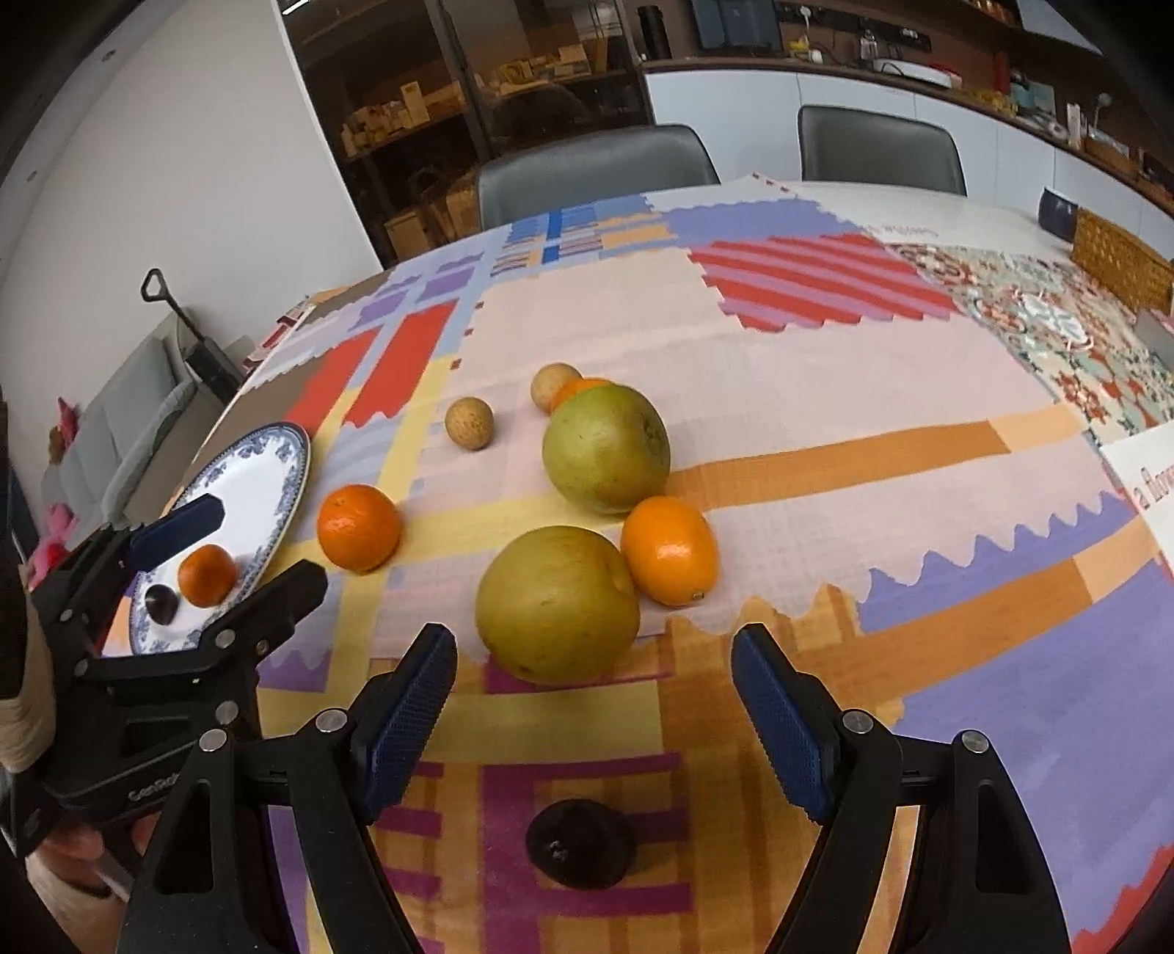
What is the Euclidean distance between the blue-and-white plate seen at column 258, row 478 and the large yellow-green fruit seen at column 556, row 597 in centimetres? about 28.7 centimeters
Would you say the large yellow-green fruit seen at column 556, row 597 is wider than 9.3 centimeters? Answer yes or no. no
how far away is the orange seen at column 666, row 538 from the camera in this shot
I need it in centimetres. about 13.8 centimeters
